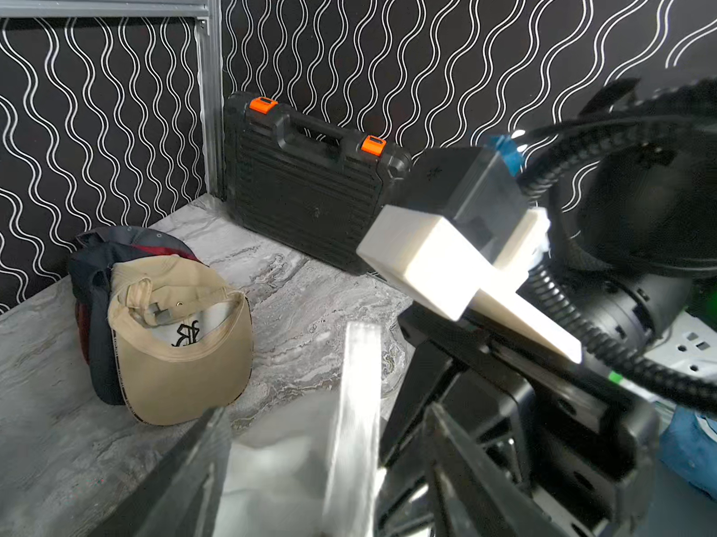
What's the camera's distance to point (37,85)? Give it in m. 0.371 metres
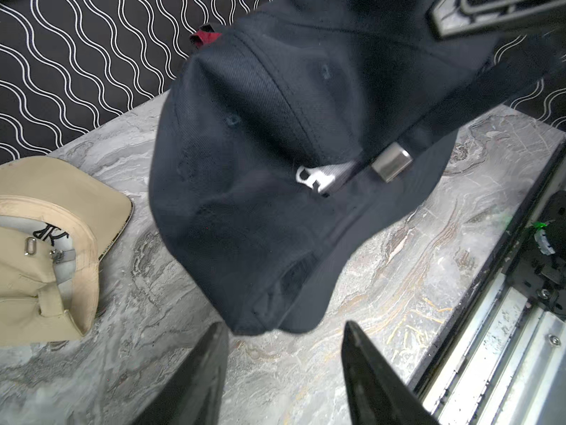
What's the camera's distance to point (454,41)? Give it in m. 0.117 metres
